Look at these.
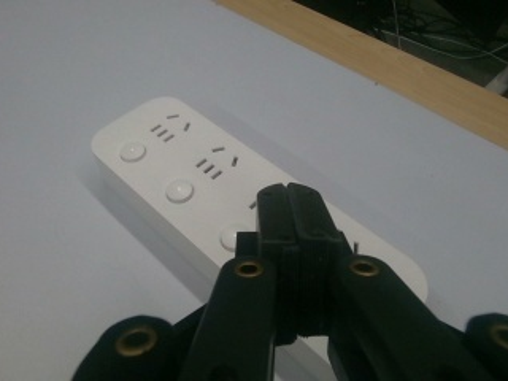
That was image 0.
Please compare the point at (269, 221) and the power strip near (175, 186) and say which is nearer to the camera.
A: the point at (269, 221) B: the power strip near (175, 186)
A
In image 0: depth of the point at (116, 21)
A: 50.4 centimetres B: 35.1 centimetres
B
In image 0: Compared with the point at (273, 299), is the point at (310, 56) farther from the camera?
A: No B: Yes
B
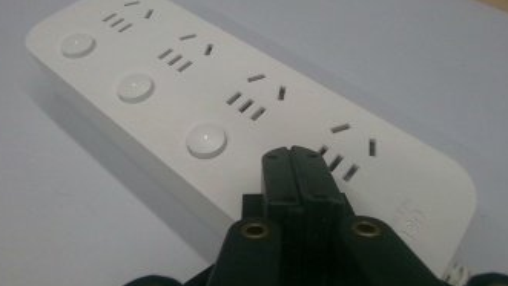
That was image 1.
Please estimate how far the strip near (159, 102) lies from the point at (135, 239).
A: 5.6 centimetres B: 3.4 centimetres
A
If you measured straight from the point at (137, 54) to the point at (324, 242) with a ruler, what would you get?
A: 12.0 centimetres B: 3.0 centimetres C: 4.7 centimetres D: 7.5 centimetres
A
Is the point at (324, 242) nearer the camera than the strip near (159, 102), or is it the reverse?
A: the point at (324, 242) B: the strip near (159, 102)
A
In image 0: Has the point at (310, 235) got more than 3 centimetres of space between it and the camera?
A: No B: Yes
B
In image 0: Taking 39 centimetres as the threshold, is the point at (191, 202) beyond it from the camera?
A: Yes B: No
B
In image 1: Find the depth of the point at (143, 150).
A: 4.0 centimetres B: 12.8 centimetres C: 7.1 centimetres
B
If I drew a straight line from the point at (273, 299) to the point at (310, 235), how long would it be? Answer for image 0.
1.8 centimetres
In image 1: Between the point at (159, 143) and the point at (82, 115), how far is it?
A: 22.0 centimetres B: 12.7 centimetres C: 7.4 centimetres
C
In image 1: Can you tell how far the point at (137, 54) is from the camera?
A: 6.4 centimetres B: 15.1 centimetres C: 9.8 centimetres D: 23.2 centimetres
B
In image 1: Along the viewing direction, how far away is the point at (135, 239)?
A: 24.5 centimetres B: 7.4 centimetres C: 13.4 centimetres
C
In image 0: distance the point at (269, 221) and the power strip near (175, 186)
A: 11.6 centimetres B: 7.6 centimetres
A
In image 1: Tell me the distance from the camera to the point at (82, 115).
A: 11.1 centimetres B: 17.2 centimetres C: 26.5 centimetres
B
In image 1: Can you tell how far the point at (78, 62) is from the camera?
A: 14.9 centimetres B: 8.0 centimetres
A
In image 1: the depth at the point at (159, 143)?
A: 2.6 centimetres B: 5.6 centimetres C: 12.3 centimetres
C
